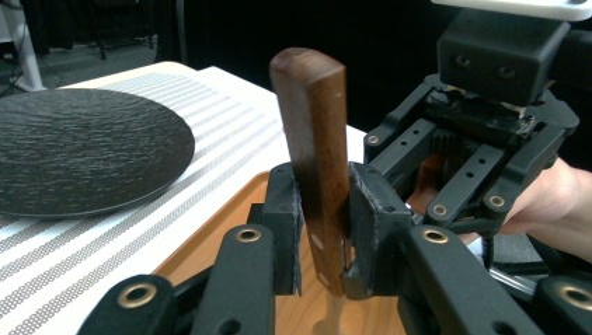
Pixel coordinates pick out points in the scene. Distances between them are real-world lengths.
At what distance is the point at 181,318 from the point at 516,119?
0.164 meters

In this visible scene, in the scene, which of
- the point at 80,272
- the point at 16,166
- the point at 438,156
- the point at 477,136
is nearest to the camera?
the point at 477,136

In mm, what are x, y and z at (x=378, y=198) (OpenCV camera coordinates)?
(21, 8, 79)

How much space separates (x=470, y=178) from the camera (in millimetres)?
131

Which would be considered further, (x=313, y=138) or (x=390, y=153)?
(x=390, y=153)

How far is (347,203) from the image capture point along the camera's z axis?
91 millimetres

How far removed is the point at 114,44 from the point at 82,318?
98.07 inches

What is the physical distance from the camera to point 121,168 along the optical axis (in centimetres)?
30.0

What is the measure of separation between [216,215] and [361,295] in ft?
0.646

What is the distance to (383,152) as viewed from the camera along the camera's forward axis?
0.155 meters

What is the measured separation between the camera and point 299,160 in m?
0.086

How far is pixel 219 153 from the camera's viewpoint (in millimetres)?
374

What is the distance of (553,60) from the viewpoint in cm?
14.0

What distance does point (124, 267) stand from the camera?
23.1 cm

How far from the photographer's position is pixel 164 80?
0.485 metres

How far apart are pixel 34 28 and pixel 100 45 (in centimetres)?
33.3

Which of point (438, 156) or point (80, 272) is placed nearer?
point (438, 156)

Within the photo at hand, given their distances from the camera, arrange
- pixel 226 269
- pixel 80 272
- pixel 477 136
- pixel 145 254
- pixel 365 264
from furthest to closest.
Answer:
pixel 145 254 > pixel 80 272 > pixel 477 136 > pixel 365 264 > pixel 226 269

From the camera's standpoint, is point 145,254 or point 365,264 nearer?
point 365,264

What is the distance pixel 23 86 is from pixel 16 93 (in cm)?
5.2

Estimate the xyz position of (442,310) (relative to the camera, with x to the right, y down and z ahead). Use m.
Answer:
(0.026, 0.025, 0.053)

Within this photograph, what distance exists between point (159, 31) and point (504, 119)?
5.076ft

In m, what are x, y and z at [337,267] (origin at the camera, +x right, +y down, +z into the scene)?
(0.014, 0.033, 0.101)
